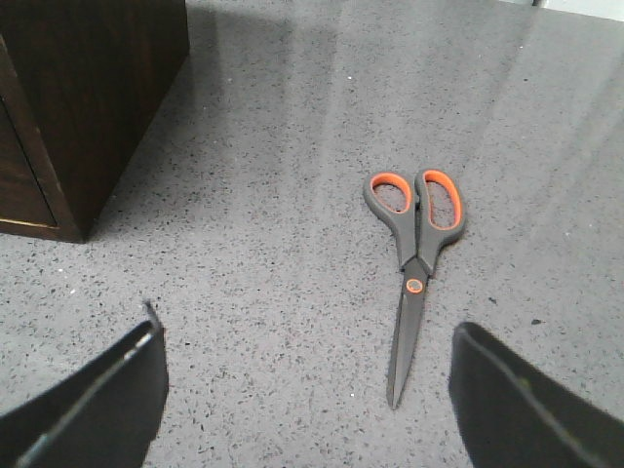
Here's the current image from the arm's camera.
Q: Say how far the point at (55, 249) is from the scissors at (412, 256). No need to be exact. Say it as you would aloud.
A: Twenty-four centimetres.
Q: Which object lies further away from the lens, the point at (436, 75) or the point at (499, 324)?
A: The point at (436, 75).
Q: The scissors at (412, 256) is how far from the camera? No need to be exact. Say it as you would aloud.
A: Thirty-three centimetres.
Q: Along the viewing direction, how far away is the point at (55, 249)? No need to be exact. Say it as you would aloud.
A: Thirty-one centimetres.
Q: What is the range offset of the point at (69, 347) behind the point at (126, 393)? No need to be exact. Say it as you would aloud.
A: Eighteen centimetres.
